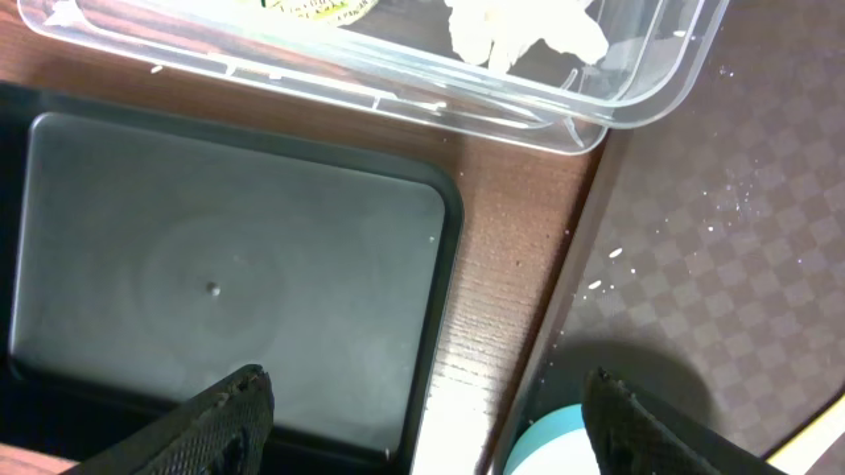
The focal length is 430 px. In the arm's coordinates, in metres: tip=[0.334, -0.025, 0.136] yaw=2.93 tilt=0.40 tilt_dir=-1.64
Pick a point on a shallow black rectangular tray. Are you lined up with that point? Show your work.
Shallow black rectangular tray: at (69, 414)
Going straight down, the gripper lands at: (440, 283)
Gap right in the image ≈ -0.220 m
Gap up in the image ≈ -0.084 m
Image right, in the arm's axes = (cos(yaw), sin(yaw)) = (cos(2.93), sin(2.93)) = (-0.978, 0.210)
Image up, in the arm's axes = (-sin(yaw), cos(yaw)) = (-0.210, -0.978)
Move = gap right × image right + gap up × image up = -0.220 × (-0.978, 0.210) + (-0.084) × (-0.210, -0.978) = (0.233, 0.036) m
Target = tip + move = (0.334, -0.025) + (0.233, 0.036) = (0.567, 0.011) m
Length of the move = √(0.233² + 0.036²) = 0.236 m
Lined up (within 0.02 m)? 0.236 ≥ 0.02, so no
